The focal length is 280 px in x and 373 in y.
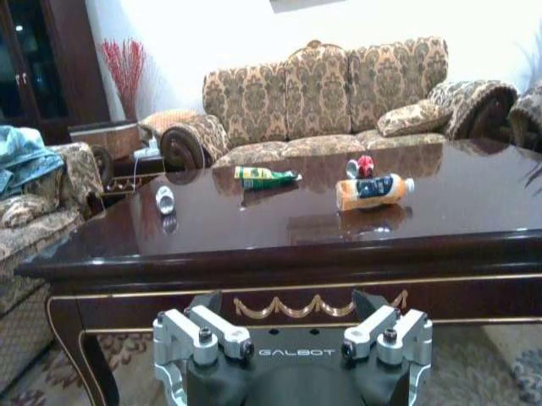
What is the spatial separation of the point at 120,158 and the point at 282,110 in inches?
52.73

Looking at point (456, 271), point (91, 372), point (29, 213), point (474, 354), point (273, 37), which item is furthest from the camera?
point (273, 37)

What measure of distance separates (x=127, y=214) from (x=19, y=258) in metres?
0.477

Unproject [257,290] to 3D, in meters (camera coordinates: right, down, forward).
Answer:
(-0.043, 0.165, 0.746)

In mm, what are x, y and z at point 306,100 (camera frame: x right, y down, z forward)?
(278, -685, 2310)

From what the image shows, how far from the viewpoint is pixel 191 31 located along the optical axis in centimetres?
262.2

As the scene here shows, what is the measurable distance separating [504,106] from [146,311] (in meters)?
2.014

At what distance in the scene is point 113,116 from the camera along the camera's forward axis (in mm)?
2902

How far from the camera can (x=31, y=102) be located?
256.3 centimetres

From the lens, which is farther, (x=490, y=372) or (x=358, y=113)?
(x=358, y=113)

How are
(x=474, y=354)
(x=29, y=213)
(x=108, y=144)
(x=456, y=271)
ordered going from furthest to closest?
(x=108, y=144), (x=29, y=213), (x=474, y=354), (x=456, y=271)

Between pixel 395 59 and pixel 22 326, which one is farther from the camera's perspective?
pixel 395 59

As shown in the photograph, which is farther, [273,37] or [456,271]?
[273,37]

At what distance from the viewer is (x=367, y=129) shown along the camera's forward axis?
7.307ft

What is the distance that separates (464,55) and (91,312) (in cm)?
297.2

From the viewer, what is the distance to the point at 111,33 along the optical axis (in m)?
2.717

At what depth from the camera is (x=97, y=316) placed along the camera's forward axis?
0.826 meters

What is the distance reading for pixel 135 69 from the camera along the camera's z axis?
2672 mm

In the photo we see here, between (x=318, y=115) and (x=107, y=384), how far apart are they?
195.6cm

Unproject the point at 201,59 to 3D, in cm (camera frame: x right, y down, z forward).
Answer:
(-68.9, -109.0, 266.8)

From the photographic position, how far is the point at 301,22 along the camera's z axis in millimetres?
2485

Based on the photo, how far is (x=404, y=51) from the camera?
214.9 centimetres

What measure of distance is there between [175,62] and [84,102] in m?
0.905
